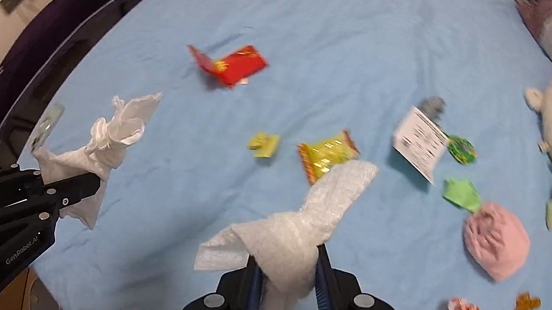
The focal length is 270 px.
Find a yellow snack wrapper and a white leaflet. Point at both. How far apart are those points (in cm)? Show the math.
Yellow snack wrapper: at (327, 158), depth ≈ 36.2 cm
White leaflet: at (419, 141), depth ≈ 37.3 cm
Gap across the image ≈ 15.5 cm
Depth gap = 37.3 - 36.2 = 1.1 cm
Straight-line distance = √(gap across the image² + depth gap²) = √(15.5² + 1.1²) = 15.5 cm
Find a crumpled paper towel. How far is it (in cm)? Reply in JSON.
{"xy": [309, 227], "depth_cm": 10.8}
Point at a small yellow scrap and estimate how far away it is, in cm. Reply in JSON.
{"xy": [263, 144], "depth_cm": 38.7}
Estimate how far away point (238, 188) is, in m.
0.382
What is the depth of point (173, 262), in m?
0.349
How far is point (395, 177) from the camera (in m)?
0.369
